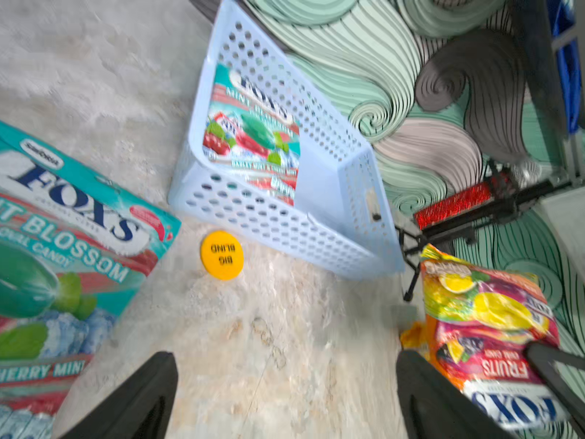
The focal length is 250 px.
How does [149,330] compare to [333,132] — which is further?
[333,132]

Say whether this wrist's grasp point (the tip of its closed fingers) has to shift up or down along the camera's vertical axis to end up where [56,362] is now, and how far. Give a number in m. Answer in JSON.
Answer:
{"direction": "down", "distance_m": 0.021}

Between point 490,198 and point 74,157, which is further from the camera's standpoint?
point 490,198

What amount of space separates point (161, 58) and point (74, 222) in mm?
234

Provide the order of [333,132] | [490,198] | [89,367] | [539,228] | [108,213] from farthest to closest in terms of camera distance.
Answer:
[539,228]
[490,198]
[333,132]
[108,213]
[89,367]

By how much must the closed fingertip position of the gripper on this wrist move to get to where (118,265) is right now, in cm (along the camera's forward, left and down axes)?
(7.6, 12.1, -2.1)

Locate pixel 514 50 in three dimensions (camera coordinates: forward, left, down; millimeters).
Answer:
(474, -414, -295)

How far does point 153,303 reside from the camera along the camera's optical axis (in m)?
0.192

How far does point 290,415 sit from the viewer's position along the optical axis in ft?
0.799

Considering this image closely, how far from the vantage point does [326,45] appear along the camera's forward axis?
1.553 ft

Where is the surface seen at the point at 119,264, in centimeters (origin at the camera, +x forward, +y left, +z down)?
(17.1, 12.4, 3.0)

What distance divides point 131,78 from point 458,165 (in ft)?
2.533

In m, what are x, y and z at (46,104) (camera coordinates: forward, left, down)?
(0.192, 0.198, -0.087)

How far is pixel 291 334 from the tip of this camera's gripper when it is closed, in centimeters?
20.3

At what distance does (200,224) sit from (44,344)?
142 millimetres

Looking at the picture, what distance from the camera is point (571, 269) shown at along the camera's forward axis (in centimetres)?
66.1

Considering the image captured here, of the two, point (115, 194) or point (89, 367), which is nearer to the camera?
point (89, 367)

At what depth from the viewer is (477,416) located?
64 millimetres

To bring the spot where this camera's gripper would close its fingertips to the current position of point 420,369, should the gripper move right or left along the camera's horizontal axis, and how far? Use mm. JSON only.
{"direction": "right", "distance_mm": 45}

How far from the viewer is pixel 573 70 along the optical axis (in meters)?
0.365

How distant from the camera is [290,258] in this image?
331mm

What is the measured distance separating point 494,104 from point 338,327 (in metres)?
0.581

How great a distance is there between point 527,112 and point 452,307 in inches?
22.73

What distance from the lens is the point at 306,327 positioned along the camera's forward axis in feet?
0.998

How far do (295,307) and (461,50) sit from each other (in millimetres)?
542

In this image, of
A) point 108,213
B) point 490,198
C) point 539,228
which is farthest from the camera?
point 539,228

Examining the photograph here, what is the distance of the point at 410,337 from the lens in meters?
0.459
